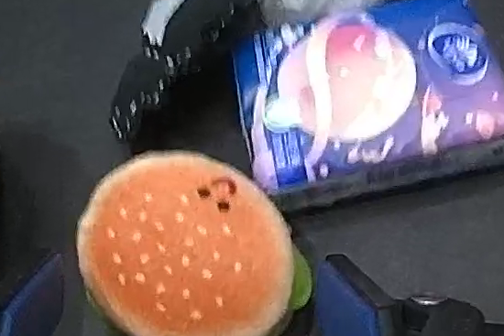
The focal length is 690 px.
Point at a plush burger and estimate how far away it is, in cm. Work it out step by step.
Position in the image: (187, 262)
Opposite edges: (123, 335), (255, 186)
Size in pixels = sqrt((255 - 123)^2 + (335 - 186)^2) = 199 px
Real size ≈ 4.6 cm
Distance = focal length * real size / size in pixels = 690 * 4.6 / 199 = 15.9 cm
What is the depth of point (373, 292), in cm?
11.6
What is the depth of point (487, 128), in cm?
15.4
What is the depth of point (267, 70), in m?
0.179
